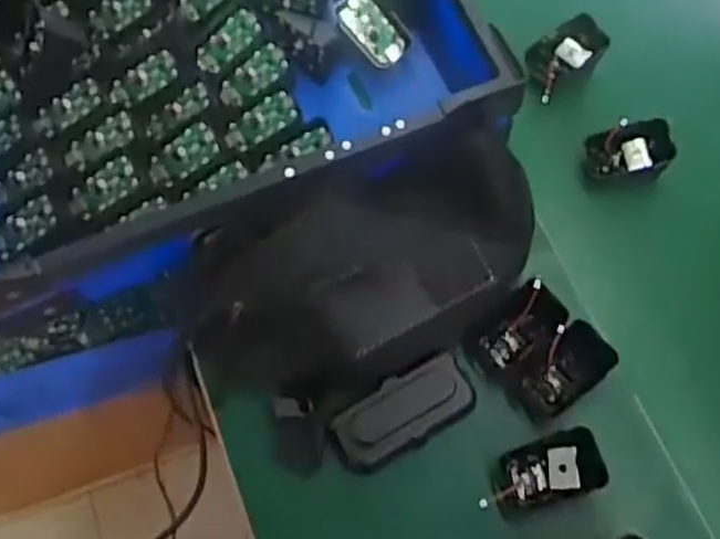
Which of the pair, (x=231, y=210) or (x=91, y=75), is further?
(x=91, y=75)

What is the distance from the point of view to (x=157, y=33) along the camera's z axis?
0.714m

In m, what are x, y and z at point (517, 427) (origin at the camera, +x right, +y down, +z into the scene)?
(0.115, 0.116, 0.590)

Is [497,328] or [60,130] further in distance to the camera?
[60,130]

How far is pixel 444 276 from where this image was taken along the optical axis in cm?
58.2

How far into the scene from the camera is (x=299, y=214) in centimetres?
59.5

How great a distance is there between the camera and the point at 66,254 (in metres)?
0.579

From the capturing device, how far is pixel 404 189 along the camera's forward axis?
594 mm

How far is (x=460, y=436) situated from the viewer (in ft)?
1.919

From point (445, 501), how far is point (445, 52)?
37.7 centimetres

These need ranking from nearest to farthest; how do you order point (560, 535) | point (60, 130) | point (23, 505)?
point (560, 535) < point (60, 130) < point (23, 505)

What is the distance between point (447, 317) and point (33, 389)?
555mm

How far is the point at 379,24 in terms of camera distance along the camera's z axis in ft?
2.320

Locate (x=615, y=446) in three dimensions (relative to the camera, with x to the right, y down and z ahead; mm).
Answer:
(190, 132, 596)

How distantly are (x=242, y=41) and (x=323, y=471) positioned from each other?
0.371 meters

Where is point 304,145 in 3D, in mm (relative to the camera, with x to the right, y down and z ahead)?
(-45, -101, 655)

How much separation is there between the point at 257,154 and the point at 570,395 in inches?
12.32

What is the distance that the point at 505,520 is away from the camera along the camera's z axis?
563mm

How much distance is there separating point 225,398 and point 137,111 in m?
0.259

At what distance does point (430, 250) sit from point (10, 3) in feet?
1.481

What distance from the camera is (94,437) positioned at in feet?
4.054

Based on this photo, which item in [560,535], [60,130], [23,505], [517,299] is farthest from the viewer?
[23,505]

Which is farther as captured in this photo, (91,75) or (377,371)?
(91,75)
